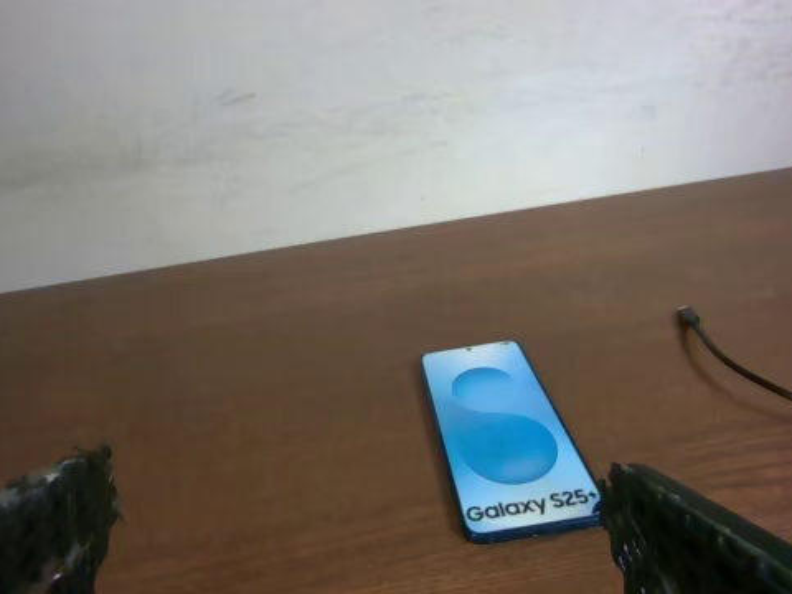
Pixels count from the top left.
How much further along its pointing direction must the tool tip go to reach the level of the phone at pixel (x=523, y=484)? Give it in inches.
5.9 in.

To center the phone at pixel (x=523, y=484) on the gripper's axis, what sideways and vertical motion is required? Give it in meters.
It's 0.086 m right and 0.149 m down.

